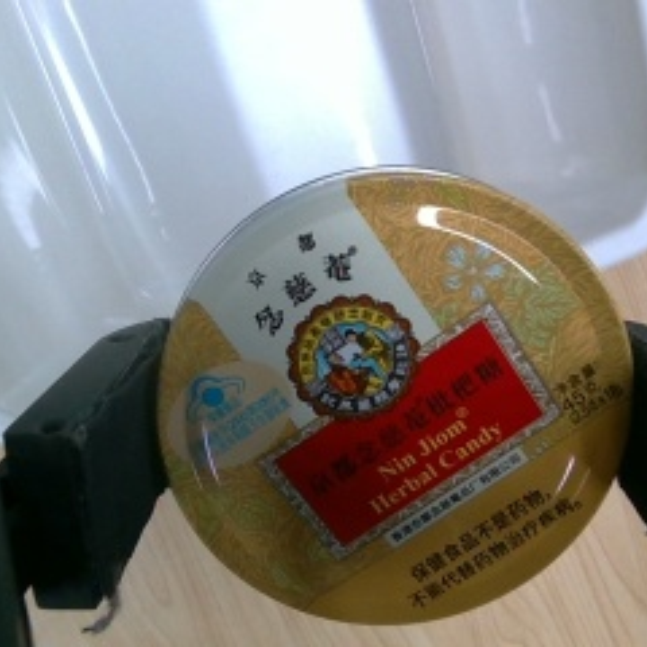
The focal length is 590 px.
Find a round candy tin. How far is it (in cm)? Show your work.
Location: (394, 392)
Edge pixels: (163, 396), (626, 396)
Span in pixels = 626 - 163 = 463 px
Actual span ~ 6.4 cm
Depth = focal length * actual span / span in pixels = 590 * 6.4 / 463 = 8.2 cm
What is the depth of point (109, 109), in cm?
23.2
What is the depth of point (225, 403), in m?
0.079
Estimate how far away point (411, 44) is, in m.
0.240
